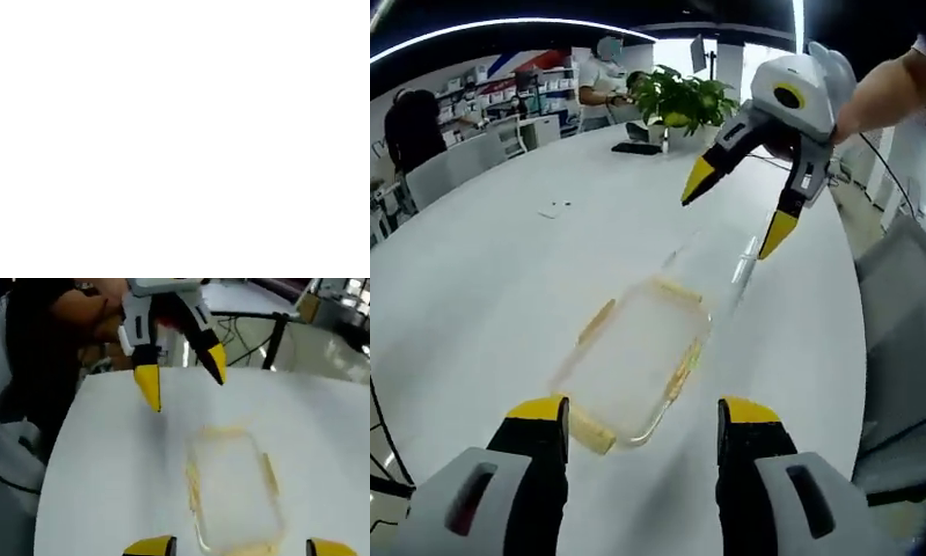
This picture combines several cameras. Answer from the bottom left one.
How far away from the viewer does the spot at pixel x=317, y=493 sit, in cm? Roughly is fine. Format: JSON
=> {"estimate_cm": 23}
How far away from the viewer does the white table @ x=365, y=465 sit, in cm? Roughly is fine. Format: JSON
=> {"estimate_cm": 26}
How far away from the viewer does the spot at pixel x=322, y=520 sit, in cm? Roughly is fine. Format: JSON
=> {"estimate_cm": 20}
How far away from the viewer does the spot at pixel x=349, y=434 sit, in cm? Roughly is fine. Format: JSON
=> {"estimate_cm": 31}
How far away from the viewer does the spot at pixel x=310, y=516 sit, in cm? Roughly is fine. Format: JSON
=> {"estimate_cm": 21}
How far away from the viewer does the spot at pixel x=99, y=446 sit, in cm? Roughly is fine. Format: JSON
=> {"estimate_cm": 30}
